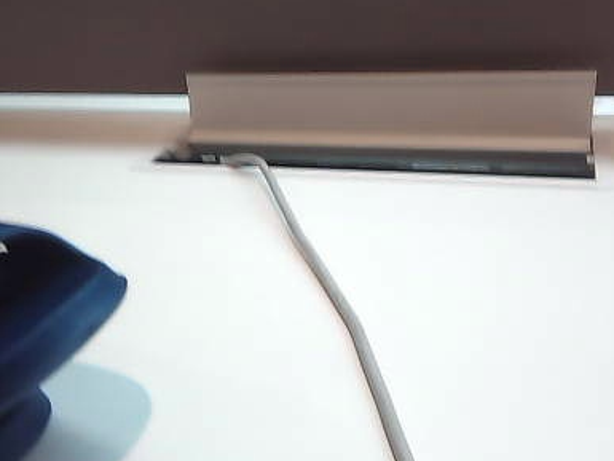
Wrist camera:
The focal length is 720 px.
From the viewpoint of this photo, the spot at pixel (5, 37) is 78.4 cm away.
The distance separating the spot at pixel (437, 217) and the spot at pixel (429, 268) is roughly 7.0 cm.
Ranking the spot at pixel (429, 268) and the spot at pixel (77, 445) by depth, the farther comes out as the spot at pixel (429, 268).
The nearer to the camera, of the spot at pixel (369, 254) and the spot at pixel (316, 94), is the spot at pixel (369, 254).
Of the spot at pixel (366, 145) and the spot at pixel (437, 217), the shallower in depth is the spot at pixel (437, 217).
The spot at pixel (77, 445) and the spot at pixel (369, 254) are 21.7 cm apart.
